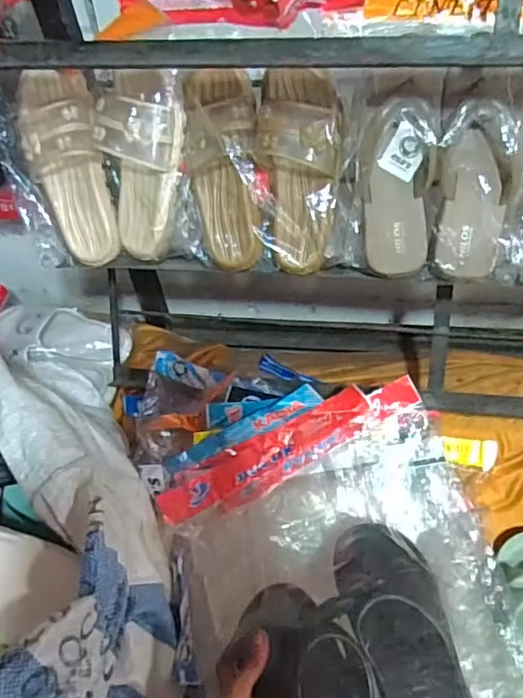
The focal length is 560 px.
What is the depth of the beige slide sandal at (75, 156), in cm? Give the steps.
Edges: (45, 69), (86, 265)
Real size ~ 23.5 cm
Apparent size = sqrt((86 - 45)**2 + (265 - 69)**2) = 200 px
Depth = focal length * real size / apparent size = 560 * 23.5 / 200 = 65.8 cm
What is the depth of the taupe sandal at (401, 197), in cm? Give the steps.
Edges: (401, 98), (388, 276)
Real size ~ 19.5 cm
Apparent size = sqrt((401 - 388)**2 + (276 - 98)**2) = 178 px
Depth = focal length * real size / apparent size = 560 * 19.5 / 178 = 61.3 cm
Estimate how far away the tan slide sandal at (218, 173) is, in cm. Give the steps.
Edges: (216, 69), (227, 270)
Real size ~ 23.1 cm
Apparent size = sqrt((227 - 216)**2 + (270 - 69)**2) = 201 px
Depth = focal length * real size / apparent size = 560 * 23.1 / 201 = 64.4 cm
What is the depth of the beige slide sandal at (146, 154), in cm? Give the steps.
Edges: (140, 70), (140, 259)
Real size ~ 21.7 cm
Apparent size = 259 - 70 = 189 px
Depth = focal length * real size / apparent size = 560 * 21.7 / 189 = 64.3 cm
